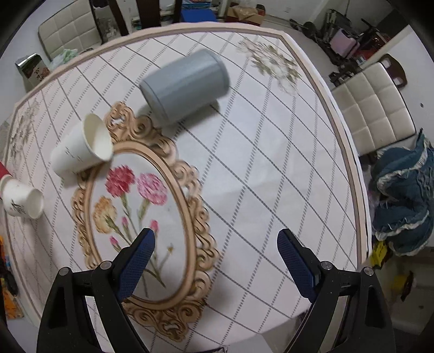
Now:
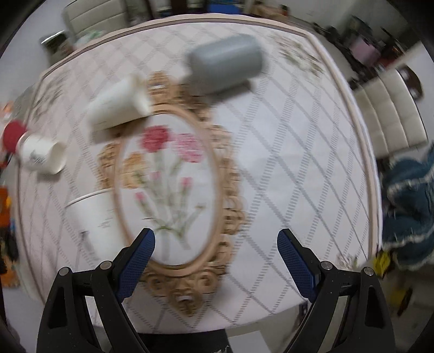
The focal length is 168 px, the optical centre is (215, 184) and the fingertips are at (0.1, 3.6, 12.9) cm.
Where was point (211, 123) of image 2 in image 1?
[175, 159]
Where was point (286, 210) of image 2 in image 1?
[263, 241]
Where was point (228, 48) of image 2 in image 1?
[183, 71]
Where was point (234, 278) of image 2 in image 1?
[214, 308]
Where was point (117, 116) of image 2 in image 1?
[80, 162]
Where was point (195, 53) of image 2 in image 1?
[146, 85]
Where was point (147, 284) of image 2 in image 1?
[135, 316]
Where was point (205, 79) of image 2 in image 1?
[161, 112]
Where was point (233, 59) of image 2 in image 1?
[190, 85]
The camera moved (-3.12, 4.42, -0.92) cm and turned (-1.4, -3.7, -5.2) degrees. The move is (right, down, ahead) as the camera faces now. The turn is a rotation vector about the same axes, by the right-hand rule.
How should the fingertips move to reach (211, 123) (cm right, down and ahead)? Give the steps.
Match in image 1: (175, 159)
Lens distortion: too large to triangulate
Depth ≈ 23.3 cm
Right of the camera ≈ -0.5 cm
Down from the camera ≈ -8.9 cm
From the fingertips = (right, down, depth) − fingertips = (-0.5, -8.9, 23.3) − (0.1, 3.6, 12.9) = (-0.6, -12.5, 10.4) cm
Between the fingers? no
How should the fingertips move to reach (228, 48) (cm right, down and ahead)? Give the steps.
Match in image 1: (183, 71)
Lens distortion: too large to triangulate
Depth ≈ 16.8 cm
Right of the camera ≈ 1.7 cm
Down from the camera ≈ -18.2 cm
From the fingertips = (right, down, depth) − fingertips = (1.7, -18.2, 16.8) − (0.1, 3.6, 12.9) = (1.6, -21.8, 3.9) cm
Between the fingers? no
